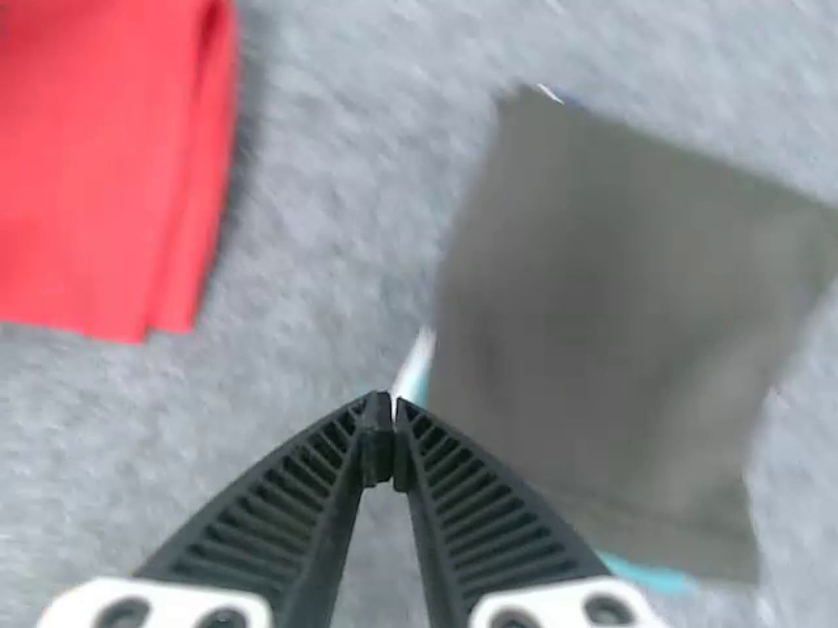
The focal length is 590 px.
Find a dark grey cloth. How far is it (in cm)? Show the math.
Pixel: (633, 280)
Edge pixels: (443, 278), (767, 388)
Apparent size = √((767 - 443)² + (388 - 278)²) = 342 px
Actual size ≈ 13.9 cm
Distance = focal length × actual size / apparent size = 590 × 13.9 / 342 = 24.0 cm
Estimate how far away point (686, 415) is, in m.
0.23
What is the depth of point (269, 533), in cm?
8.9
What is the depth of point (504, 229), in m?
0.23
